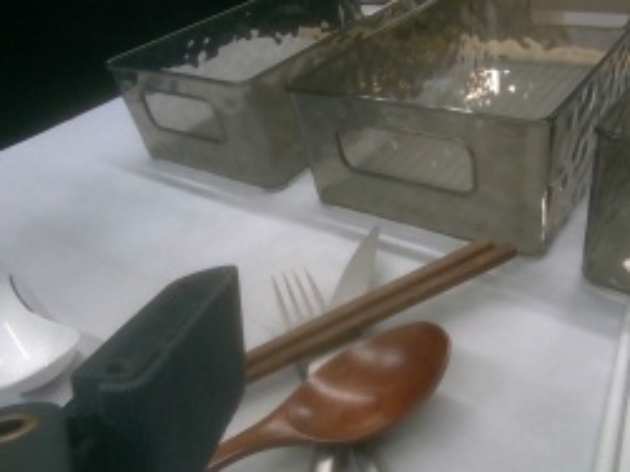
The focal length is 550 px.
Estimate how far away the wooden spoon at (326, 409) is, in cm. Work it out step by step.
Actual size ≈ 2.7 cm
Edges: (310, 377), (343, 442)
Size in the image = sqrt((343 - 310)^2 + (442 - 377)^2) = 73 px
Depth = focal length * actual size / size in the image = 550 * 2.7 / 73 = 20.3 cm
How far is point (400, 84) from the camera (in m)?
0.409
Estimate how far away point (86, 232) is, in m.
0.362
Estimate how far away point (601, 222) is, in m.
0.231
